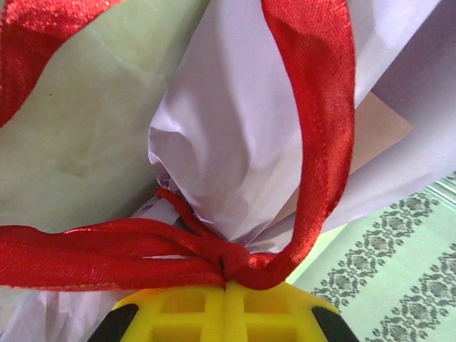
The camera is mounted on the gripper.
Question: With the camera held level facing north, which way from centre lies the ribbon at pixel (324,128), west or east?
Answer: east

Question: Hit the ribbon at pixel (324,128) from its right side, as seen in the image: would it move toward the picture's middle?
Answer: yes

